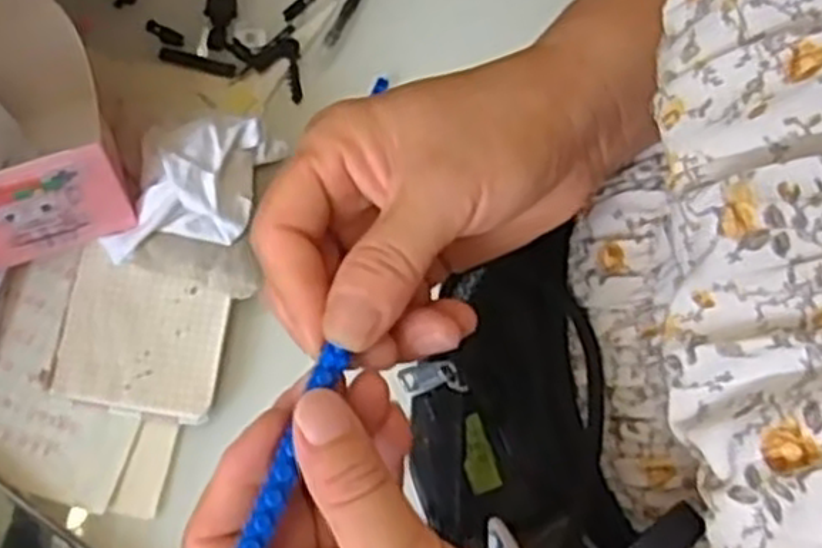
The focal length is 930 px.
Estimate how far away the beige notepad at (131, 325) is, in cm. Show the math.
Edge pixels: (63, 319), (222, 356)
Physical size ≈ 8.9 cm
Apparent size = √((222 − 63)² + (356 − 319)²) = 163 px
Depth = focal length × physical size ÷ apparent size = 930 × 8.9 ÷ 163 = 50.8 cm
